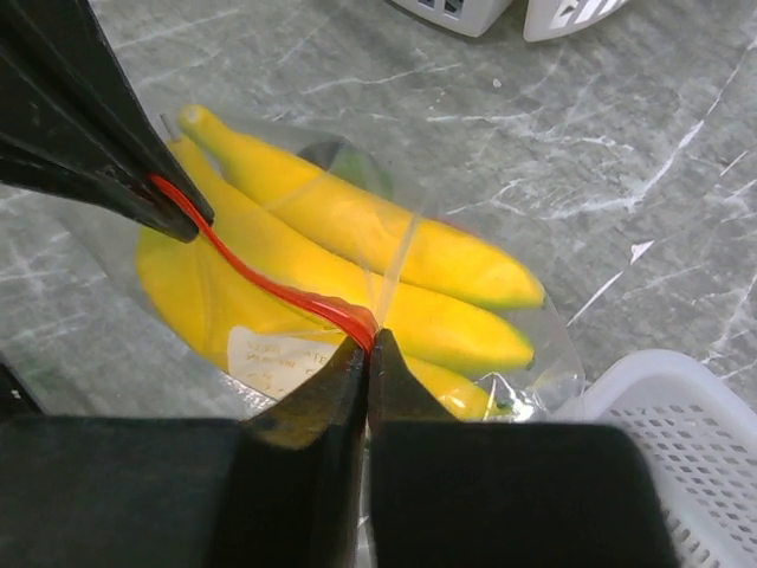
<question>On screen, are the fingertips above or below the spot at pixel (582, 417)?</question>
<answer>above</answer>
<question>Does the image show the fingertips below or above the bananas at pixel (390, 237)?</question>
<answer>below</answer>
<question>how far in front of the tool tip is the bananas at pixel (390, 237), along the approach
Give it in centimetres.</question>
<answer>5.6 cm</answer>
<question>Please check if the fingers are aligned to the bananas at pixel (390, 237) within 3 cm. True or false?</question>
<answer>true</answer>
